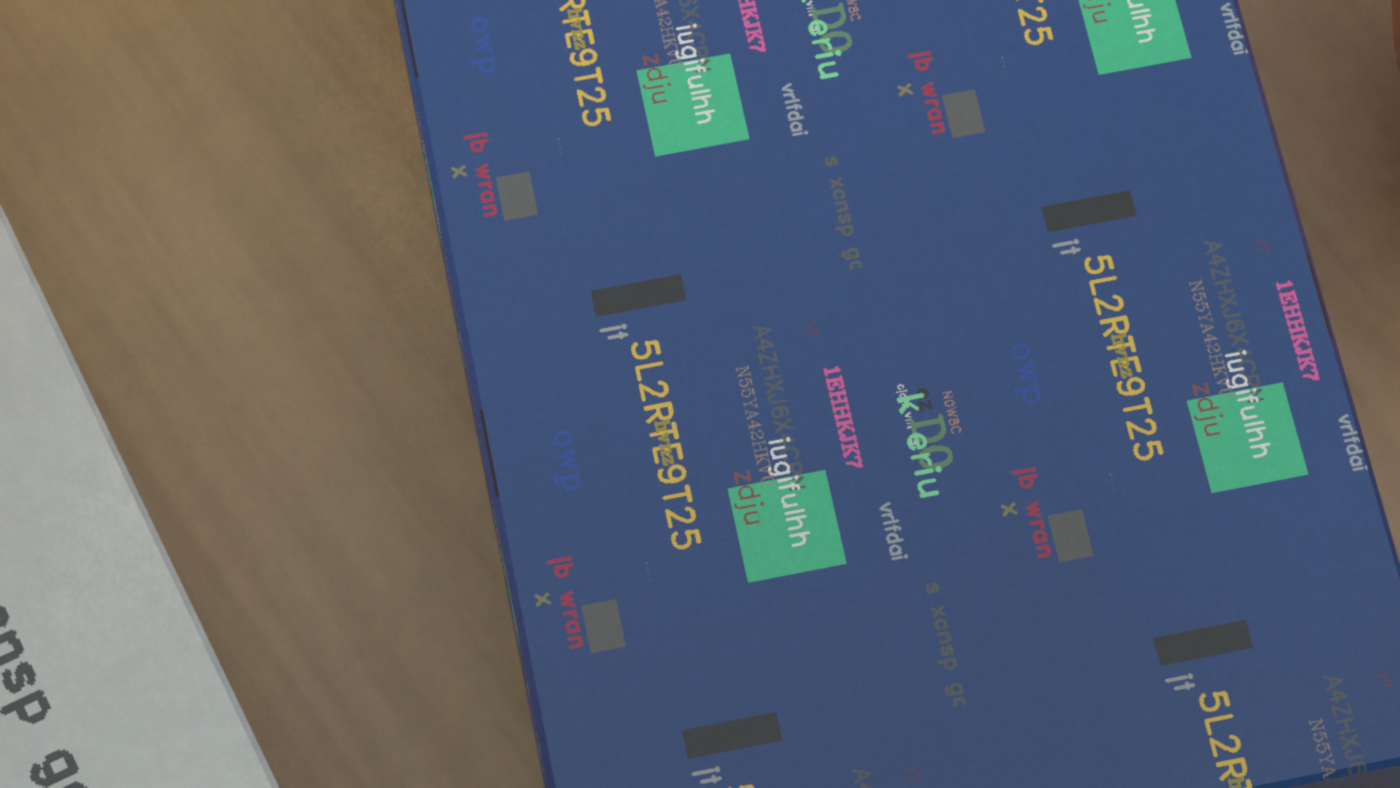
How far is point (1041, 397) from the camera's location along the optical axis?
0.426 m

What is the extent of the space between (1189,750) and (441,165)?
0.382ft

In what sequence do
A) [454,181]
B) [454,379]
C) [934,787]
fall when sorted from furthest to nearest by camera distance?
[454,379] → [454,181] → [934,787]

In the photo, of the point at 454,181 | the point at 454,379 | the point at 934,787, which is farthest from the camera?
the point at 454,379

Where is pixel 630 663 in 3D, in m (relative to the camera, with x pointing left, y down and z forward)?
(0.008, 0.032, 0.414)

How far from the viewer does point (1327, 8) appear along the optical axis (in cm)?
51.8

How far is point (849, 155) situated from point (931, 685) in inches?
2.71

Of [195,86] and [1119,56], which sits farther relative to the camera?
[195,86]

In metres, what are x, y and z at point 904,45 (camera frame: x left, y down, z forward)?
(-0.026, -0.044, 0.443)

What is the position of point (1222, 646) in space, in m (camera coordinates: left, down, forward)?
(-0.062, 0.030, 0.415)

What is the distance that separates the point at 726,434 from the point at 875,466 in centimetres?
1.8

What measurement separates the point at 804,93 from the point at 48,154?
0.419 feet

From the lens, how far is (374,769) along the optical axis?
1.565 ft

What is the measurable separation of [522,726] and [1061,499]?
0.095 metres

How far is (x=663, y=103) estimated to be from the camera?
440mm

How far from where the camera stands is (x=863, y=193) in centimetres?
43.6

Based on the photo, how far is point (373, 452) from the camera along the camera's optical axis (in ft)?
1.618

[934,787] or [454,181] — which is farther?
[454,181]

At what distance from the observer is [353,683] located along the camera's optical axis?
48.1cm

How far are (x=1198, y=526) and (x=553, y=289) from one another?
8.3cm

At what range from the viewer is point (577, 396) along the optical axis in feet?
1.398

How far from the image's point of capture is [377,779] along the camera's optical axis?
47.6 centimetres
